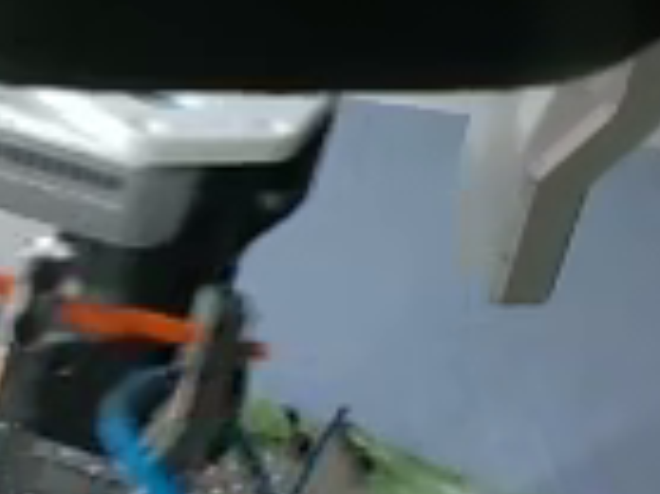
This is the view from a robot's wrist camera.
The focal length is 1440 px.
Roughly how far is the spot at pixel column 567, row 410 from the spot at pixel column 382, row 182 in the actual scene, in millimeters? Estimated: 267 mm.
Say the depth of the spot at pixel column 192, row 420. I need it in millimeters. That's 184 mm.
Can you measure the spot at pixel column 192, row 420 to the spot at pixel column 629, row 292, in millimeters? Best guess: 801 mm.
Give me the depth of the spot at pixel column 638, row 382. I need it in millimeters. 863 mm.
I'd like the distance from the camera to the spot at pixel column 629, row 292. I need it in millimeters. About 959 mm from the camera.
